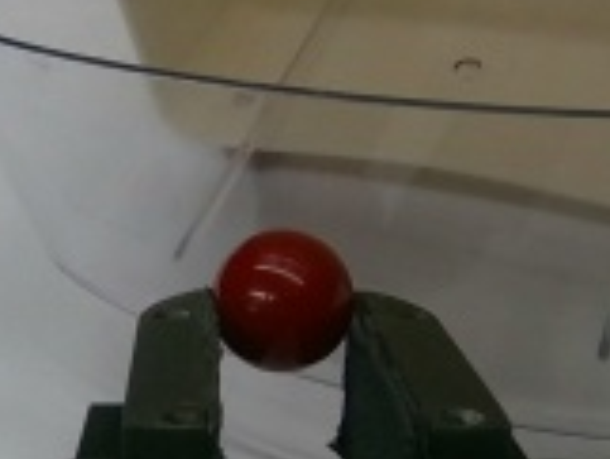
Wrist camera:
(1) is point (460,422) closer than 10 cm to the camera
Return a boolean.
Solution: true
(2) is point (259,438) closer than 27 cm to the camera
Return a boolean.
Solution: true
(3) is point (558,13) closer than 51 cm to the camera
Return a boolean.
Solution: true
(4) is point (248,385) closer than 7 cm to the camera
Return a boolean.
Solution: false
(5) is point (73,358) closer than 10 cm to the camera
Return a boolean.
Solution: false
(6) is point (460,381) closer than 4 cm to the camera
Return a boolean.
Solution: false
